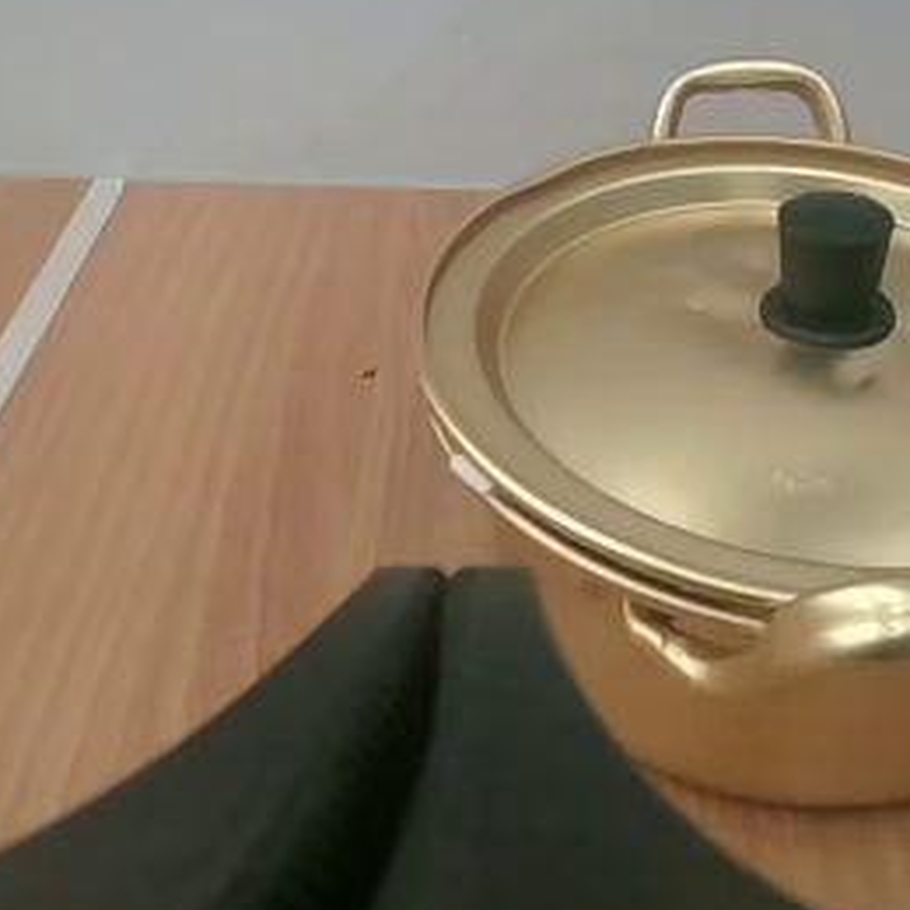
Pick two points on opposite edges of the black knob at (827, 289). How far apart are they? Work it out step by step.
True size ≈ 3.1 cm
Endpoints: (827, 194), (827, 344)
Size in pixels = 344 - 194 = 150 px
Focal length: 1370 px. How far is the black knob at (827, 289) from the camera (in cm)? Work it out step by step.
Distance = focal length * true size / size in pixels = 1370 * 3.1 / 150 = 28.3 cm
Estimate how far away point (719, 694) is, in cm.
22.9
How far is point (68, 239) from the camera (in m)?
0.450
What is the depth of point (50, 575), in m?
0.317
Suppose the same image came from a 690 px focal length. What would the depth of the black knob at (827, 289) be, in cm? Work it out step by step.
Distance = focal length * true size / size in pixels = 690 * 3.1 / 150 = 14.3 cm
